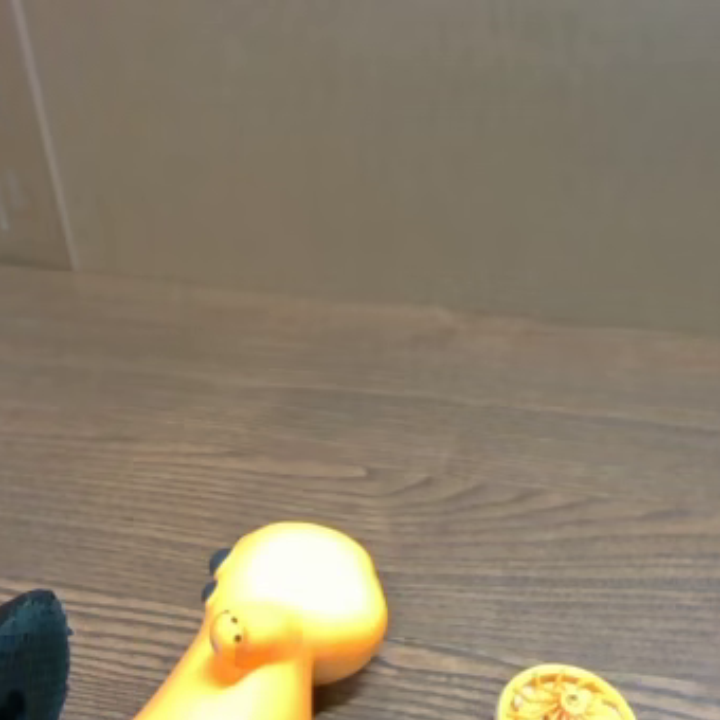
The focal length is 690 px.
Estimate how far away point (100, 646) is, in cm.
29.4
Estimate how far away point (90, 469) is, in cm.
40.0
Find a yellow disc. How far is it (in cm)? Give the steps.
Location: (562, 716)
Edge pixels: (496, 713), (632, 713)
Span in pixels = 632 - 496 = 136 px
True span: about 4.9 cm
Depth = focal length * true span / span in pixels = 690 * 4.9 / 136 = 24.9 cm
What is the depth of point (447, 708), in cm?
27.4
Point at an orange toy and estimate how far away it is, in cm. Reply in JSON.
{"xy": [293, 623], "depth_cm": 23.1}
